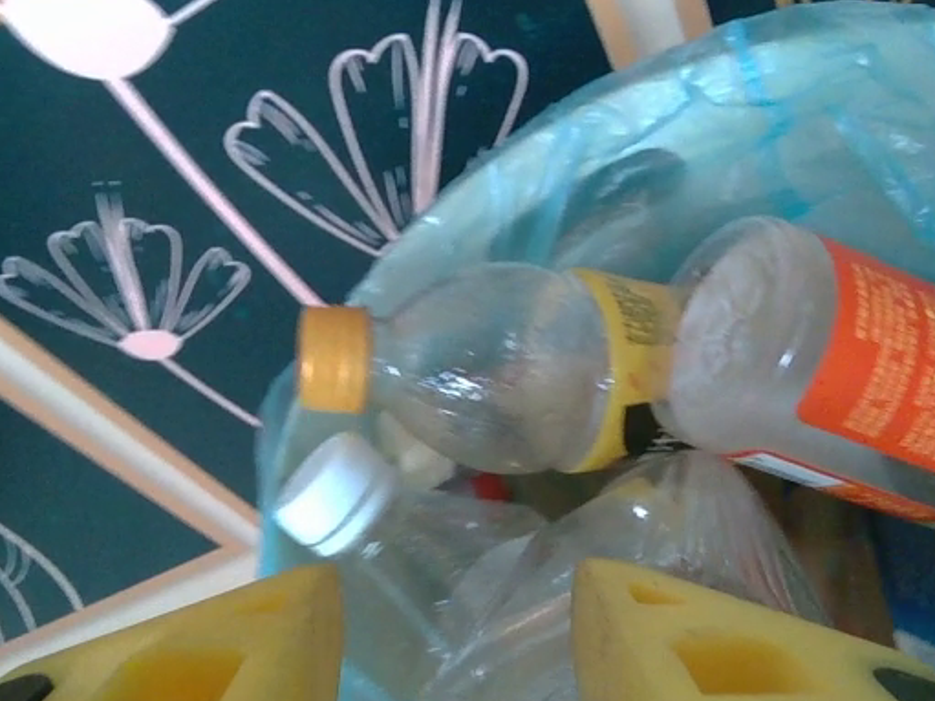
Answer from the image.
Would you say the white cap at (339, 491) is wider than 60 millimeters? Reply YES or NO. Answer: NO
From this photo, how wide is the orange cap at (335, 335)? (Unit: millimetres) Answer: Roughly 20 millimeters
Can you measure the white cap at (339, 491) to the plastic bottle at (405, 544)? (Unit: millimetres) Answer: Roughly 23 millimeters
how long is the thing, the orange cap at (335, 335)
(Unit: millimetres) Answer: Roughly 30 millimeters
